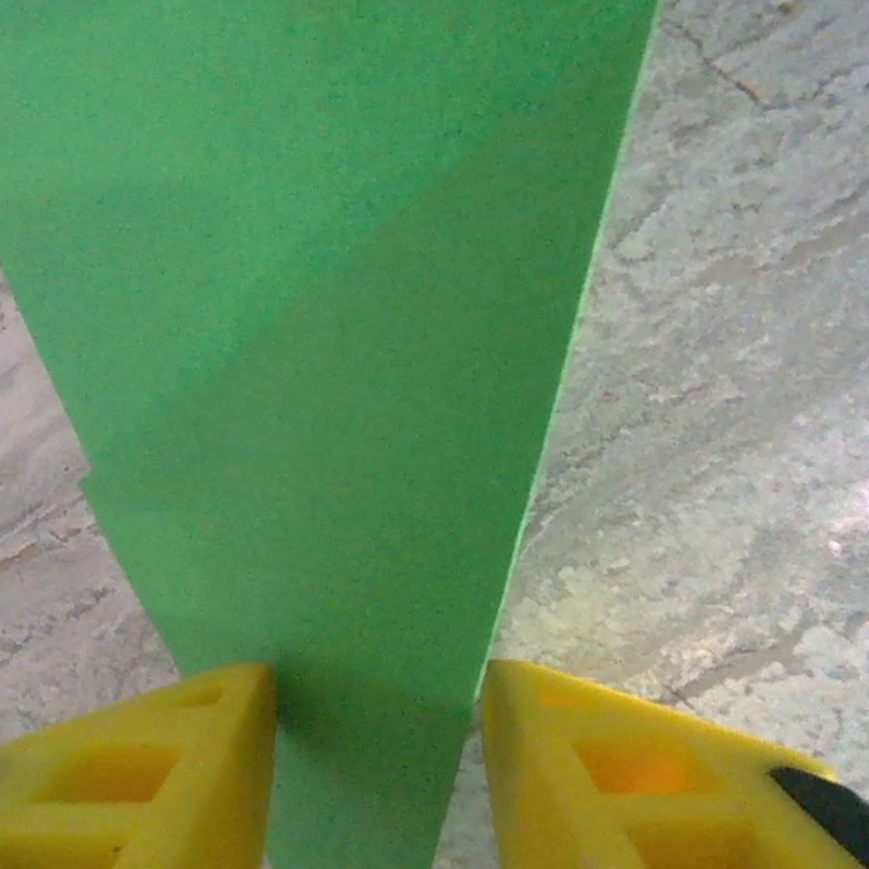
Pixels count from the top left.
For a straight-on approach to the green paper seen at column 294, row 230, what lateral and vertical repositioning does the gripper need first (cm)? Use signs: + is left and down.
[+1.2, -5.4]

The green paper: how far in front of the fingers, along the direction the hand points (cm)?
3.8

